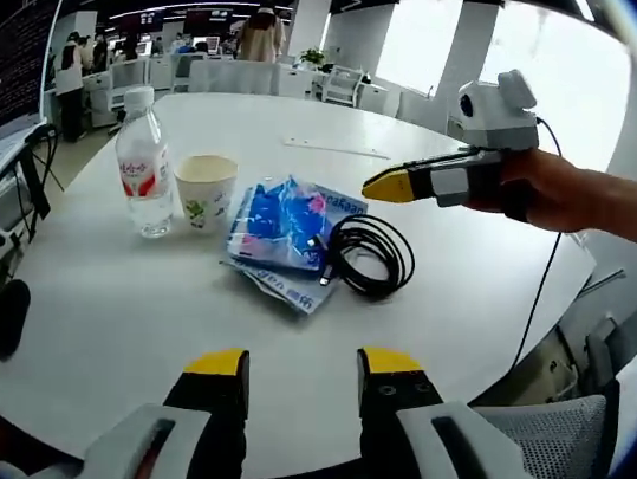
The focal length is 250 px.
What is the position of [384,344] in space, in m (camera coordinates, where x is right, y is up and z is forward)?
(0.068, -0.106, 0.231)

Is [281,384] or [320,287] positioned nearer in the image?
[281,384]

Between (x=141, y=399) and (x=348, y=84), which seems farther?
(x=348, y=84)

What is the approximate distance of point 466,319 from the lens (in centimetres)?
27.7

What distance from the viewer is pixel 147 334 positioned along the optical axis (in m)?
0.17

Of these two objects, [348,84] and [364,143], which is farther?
[348,84]

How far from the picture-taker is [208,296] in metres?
0.23

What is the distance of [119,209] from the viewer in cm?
27.5

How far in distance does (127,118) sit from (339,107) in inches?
40.85

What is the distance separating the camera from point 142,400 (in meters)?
0.13

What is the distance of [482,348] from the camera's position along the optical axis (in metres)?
0.25

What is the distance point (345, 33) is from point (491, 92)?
636.7cm

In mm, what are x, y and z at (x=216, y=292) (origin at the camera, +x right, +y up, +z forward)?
(-101, -53, 231)

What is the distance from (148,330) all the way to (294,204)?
9.04 inches

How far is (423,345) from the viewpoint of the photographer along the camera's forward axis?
0.24 metres

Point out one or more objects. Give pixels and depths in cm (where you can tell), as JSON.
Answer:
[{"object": "blue plastic packets", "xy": [287, 226], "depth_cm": 25.8}, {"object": "coiled black cable", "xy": [368, 252]}]

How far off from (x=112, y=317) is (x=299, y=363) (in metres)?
0.19

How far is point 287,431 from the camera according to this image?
15.2 cm
